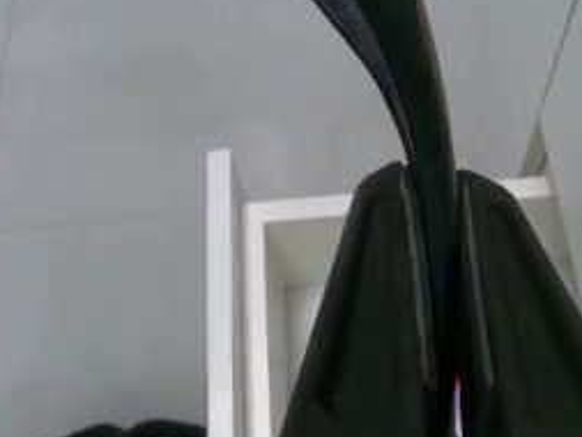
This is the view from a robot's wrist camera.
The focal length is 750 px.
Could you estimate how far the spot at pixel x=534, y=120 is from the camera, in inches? The camera is 23 in from the spot at pixel x=534, y=120.
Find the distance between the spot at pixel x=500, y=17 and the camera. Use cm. Roughly 66 cm from the viewpoint.
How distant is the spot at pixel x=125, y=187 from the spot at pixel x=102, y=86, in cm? That's roughly 21 cm.
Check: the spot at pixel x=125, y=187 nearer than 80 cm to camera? no
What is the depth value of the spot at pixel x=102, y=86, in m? 1.34 m.
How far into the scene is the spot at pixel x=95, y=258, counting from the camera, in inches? It's roughly 48 in from the lens.
